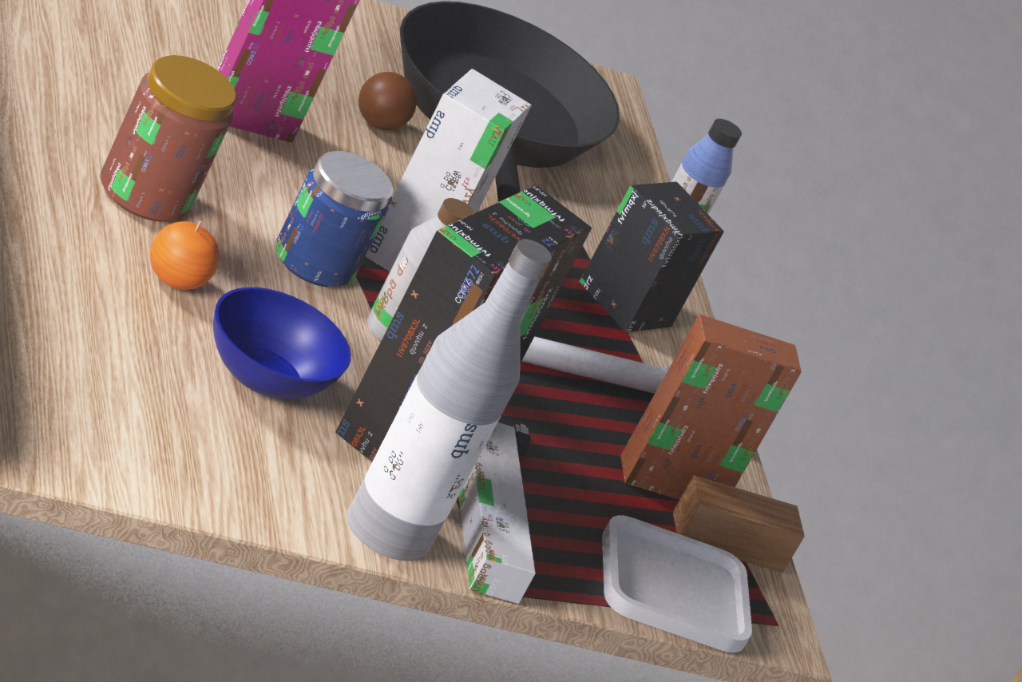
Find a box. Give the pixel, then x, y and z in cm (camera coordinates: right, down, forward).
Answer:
[452, 159], at (-5.3, -16.4, 347.1)

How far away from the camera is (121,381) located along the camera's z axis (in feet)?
10.593

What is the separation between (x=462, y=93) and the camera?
3.463 meters

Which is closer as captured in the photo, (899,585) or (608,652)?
(608,652)

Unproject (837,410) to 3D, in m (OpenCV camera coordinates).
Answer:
(0.432, 0.091, 5.101)

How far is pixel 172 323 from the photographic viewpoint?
10.920 feet

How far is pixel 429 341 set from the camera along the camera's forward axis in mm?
3218

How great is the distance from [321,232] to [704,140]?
48.5 centimetres

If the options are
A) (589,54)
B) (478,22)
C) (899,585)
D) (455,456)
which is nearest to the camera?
(455,456)

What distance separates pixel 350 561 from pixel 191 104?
46.7 cm

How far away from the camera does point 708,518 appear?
3.372m

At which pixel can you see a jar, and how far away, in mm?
(334, 219), 3428 mm

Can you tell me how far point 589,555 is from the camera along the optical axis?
3311 millimetres

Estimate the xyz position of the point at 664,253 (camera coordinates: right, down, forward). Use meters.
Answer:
(0.143, -0.081, 3.584)

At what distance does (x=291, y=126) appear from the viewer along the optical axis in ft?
11.949

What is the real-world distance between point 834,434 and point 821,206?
23.02 inches

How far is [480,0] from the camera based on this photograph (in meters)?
5.606

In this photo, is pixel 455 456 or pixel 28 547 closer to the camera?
pixel 455 456

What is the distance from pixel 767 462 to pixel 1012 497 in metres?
0.390
